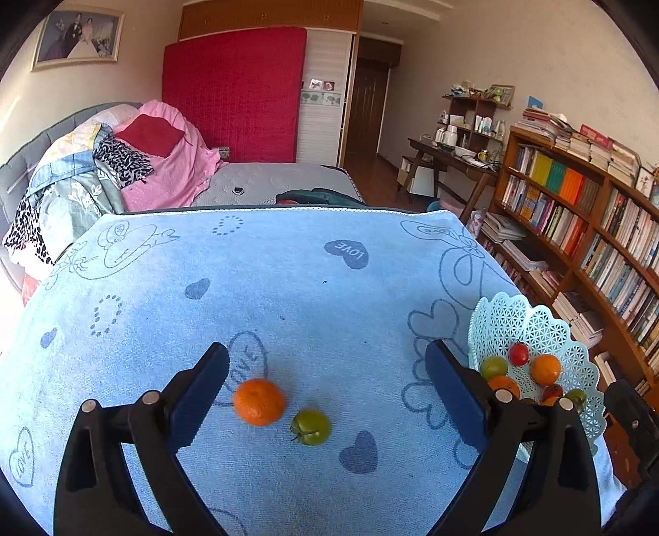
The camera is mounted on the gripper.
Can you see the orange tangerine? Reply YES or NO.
YES.

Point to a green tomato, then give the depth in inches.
x=311, y=426, 6.2 in

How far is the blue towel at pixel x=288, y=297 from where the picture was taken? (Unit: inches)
Somewhere near 11.5 in.

